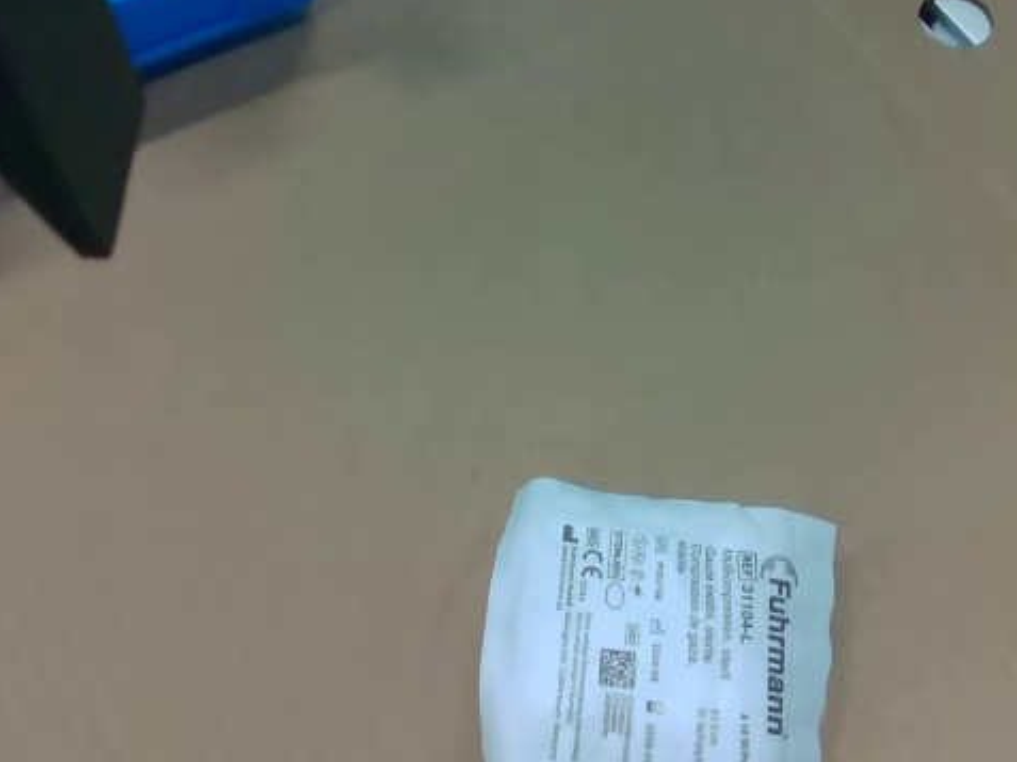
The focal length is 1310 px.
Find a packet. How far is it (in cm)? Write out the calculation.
Position in the image: (664, 630)
Edges: (486, 620), (829, 634)
Size in pixels = √((829 − 486)² + (634 − 620)²) = 343 px
True size ≈ 8.4 cm
Distance from the camera = focal length × true size / size in pixels = 1310 × 8.4 / 343 = 32.1 cm
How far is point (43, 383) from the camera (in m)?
0.369
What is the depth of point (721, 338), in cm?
38.5
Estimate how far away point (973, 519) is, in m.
0.359
